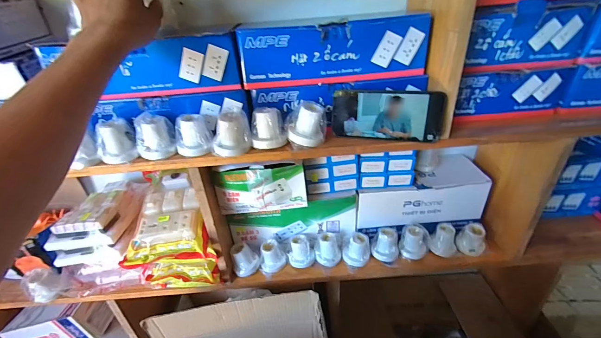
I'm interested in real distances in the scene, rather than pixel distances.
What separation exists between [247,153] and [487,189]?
0.506 m

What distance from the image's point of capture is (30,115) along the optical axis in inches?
8.51

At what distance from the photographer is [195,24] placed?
0.533 m

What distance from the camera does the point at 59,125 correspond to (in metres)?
0.238

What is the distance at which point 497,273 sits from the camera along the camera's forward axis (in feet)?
2.693

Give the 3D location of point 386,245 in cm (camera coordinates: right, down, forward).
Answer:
(18.5, 16.4, 61.1)

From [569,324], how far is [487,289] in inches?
9.67

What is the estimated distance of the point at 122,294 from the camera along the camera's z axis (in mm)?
591

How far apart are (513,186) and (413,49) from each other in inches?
14.56

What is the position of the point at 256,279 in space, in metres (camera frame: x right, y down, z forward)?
(-0.093, 0.234, 0.605)

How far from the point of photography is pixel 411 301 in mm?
879

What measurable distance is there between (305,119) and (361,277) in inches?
14.45

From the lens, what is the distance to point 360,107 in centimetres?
45.4

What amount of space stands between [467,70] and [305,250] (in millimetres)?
444

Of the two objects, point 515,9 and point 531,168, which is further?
point 531,168

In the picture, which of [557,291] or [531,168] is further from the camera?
[557,291]

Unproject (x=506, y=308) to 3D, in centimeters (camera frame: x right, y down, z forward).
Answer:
(56.9, 38.7, 79.1)

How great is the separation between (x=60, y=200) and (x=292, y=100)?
64.2 cm

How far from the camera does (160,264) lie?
1.859 ft

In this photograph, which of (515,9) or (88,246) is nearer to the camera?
(515,9)

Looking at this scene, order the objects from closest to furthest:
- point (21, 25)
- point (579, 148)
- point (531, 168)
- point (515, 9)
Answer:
point (515, 9), point (21, 25), point (531, 168), point (579, 148)

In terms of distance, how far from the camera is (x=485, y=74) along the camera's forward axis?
462mm

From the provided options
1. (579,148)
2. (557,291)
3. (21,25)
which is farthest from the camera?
(557,291)
